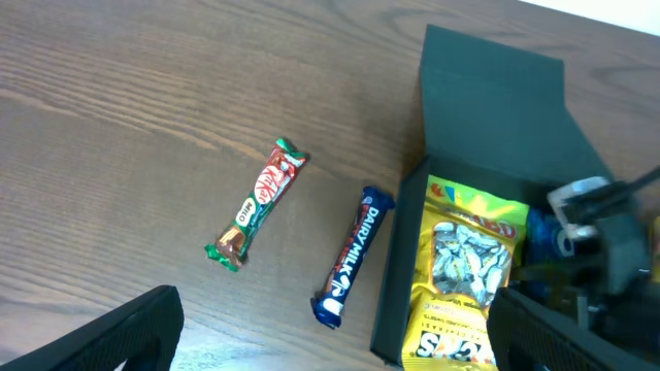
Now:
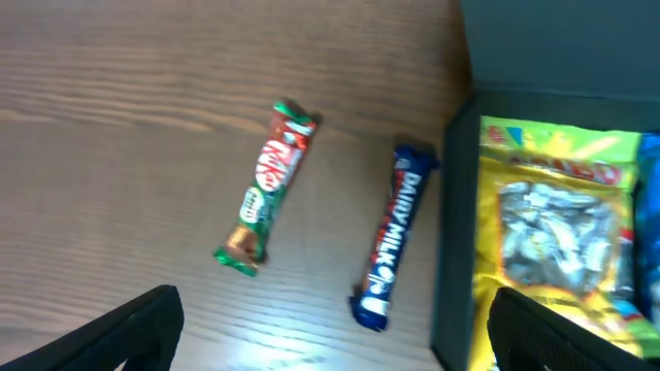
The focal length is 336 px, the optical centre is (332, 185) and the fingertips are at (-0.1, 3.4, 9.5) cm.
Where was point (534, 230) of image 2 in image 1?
[456, 257]
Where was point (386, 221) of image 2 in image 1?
[350, 241]
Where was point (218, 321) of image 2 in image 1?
[193, 309]
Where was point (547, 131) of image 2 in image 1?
[470, 193]
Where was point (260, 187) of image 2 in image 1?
[255, 199]
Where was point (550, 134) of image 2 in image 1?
[472, 196]
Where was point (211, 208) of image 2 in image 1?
[205, 212]
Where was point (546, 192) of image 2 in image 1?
[466, 232]
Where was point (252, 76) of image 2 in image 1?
[259, 115]
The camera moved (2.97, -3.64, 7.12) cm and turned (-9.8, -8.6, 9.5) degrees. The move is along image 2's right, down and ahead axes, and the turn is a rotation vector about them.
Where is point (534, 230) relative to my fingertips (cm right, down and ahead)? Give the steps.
Same point in image 1: (456, 257)
Lens distortion: small
Corrected for the turn = (456, 257) rotated by (9.8, 8.6, -9.5) degrees = (520, 175)
Parallax in y = 175 - 230 = -55 px
Pixels from centre = 175 - 185 = -10 px
Depth = (focal length × move down - pixels from centre × move ahead) / parallax = (336 × (-3.64) - (-10) × 7.12) / (-55) = (-1223.04 - (-71.2)) / (-55) = -1151.84 / (-55) = 20.9 cm
Right of the camera = (x - centre x) × depth / focal length = (534 - 332) × 20.9 / 336 = 12.6 cm
Down from the camera = (y - centre y) × depth / focal length = (230 - 185) × 20.9 / 336 = 2.8 cm
Offset = (right, down, depth) - fingertips = (12.6, 2.8, 20.9) - (-0.1, 3.4, 9.5) = (12.7, -0.6, 11.4) cm
Between the fingers? no
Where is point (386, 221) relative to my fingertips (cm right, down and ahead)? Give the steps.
Same point in image 1: (350, 241)
Lens distortion: small
Corrected for the turn = (350, 241) rotated by (9.8, 8.6, -9.5) degrees = (405, 176)
Parallax in y = 176 - 221 = -45 px
Pixels from centre = 176 - 185 = -9 px
Depth = (focal length × move down - pixels from centre × move ahead) / parallax = (336 × (-3.64) - (-9) × 7.12) / (-45) = (-1223.04 - (-64.08)) / (-45) = -1158.96 / (-45) = 25.8 cm
Right of the camera = (x - centre x) × depth / focal length = (386 - 332) × 25.8 / 336 = 4.1 cm
Down from the camera = (y - centre y) × depth / focal length = (221 - 185) × 25.8 / 336 = 2.8 cm
Offset = (right, down, depth) - fingertips = (4.1, 2.8, 25.8) - (-0.1, 3.4, 9.5) = (4.2, -0.6, 16.3) cm
Between the fingers? no
